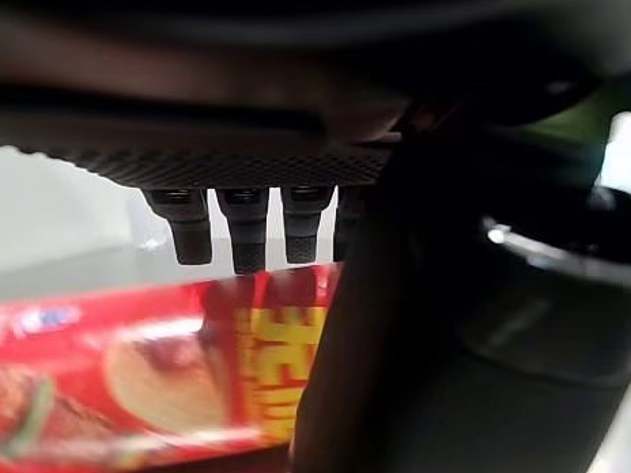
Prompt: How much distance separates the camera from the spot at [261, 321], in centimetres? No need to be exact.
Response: around 14 centimetres

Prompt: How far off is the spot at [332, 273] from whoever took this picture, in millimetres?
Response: around 144 millimetres

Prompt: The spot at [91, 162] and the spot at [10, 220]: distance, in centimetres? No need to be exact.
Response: around 67 centimetres

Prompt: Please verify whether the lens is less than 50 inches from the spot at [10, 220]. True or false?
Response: true

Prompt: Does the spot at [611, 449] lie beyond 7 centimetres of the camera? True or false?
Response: true

